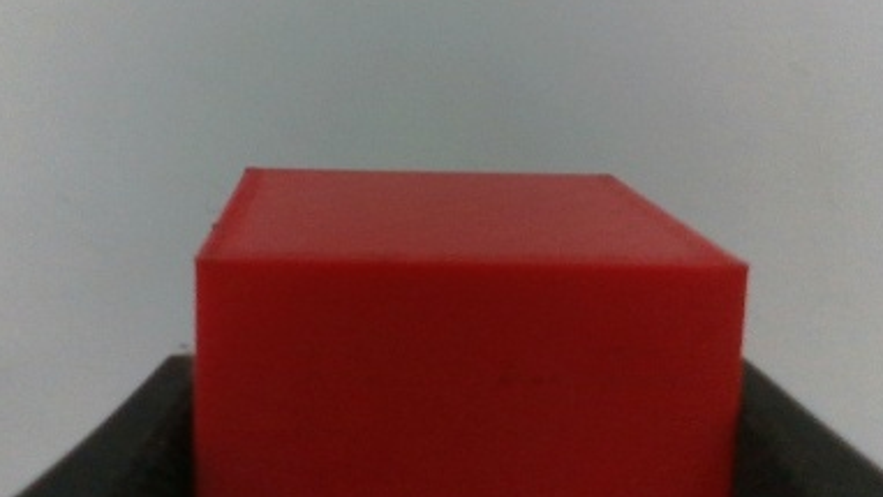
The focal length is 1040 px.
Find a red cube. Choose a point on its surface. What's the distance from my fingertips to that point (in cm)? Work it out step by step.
Where the fingertips would meet: at (447, 440), depth ≈ 11.9 cm
Red cube: at (468, 373), depth ≈ 10.4 cm
Ahead = object depth − fingertip depth = 10.4 − 11.9 = -1.5 cm
Right of the fingertips ≈ 0.1 cm
Down from the fingertips ≈ -1.1 cm
Distance = √(ahead² + right² + down²) = √((-1.5)² + 0.1² + (-1.1)²) = 1.9 cm
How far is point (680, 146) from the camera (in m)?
0.251
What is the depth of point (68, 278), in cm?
25.3
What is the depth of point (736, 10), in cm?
25.1
